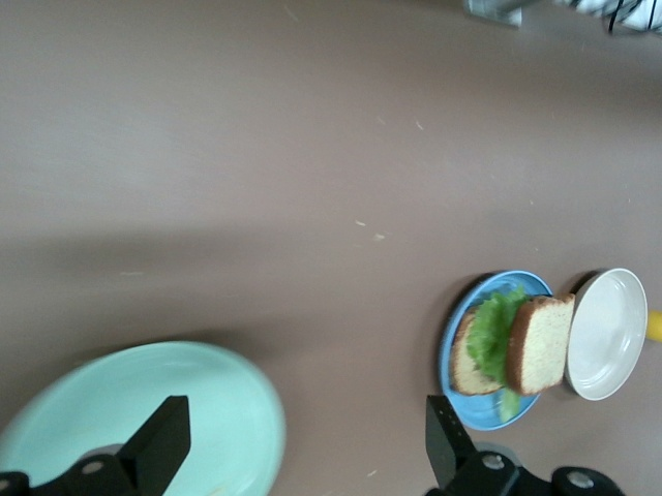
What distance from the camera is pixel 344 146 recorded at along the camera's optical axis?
36.8 centimetres

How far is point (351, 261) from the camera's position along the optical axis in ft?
1.272

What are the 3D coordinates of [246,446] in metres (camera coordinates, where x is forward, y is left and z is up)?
(0.348, 0.076, -0.170)

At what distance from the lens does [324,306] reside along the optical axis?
38.1 cm

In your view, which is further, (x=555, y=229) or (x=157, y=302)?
(x=555, y=229)

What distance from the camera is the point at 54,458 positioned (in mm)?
286

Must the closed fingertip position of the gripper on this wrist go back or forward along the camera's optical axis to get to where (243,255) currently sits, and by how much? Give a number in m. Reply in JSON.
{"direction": "forward", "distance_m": 0.173}

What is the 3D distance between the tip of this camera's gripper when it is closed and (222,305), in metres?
0.191

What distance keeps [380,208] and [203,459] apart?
0.905 feet

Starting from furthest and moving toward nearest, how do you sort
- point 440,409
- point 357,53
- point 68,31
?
point 357,53
point 68,31
point 440,409

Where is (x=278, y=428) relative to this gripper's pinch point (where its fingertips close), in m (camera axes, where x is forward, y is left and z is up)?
(0.204, 0.041, -0.100)

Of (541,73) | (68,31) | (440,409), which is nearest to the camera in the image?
(440,409)

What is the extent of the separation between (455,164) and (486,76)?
104 mm

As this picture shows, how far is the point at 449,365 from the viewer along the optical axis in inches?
17.18

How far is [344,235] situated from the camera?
0.381 m

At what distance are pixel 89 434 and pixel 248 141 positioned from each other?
0.255m

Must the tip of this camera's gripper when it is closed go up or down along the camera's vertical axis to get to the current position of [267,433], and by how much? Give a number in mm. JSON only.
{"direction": "down", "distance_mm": 98}

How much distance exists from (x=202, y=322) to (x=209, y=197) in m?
0.102

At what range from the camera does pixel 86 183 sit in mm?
278

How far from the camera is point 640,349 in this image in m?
0.627

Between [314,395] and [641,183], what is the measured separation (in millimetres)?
591

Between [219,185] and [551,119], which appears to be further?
[551,119]

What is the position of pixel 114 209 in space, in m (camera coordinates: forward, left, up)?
(0.288, 0.159, 0.031)

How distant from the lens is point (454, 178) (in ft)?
1.425

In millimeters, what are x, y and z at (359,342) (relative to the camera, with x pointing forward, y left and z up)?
(405, -25, -91)

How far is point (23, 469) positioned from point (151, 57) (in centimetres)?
30.3

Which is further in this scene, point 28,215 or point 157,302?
point 157,302
